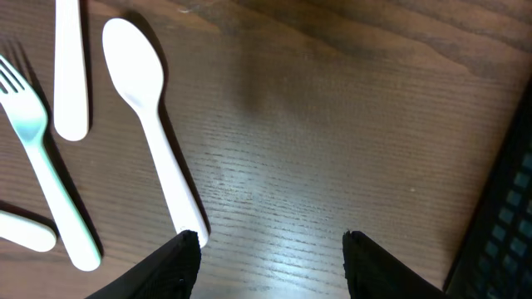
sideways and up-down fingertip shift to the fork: left: 16.2 cm and up: 2.3 cm
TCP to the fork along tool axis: 10.1 cm
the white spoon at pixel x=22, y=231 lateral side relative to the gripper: left
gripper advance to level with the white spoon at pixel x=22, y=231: 8.1 cm
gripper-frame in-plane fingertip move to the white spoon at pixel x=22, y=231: left: 18.2 cm and down: 7.0 cm
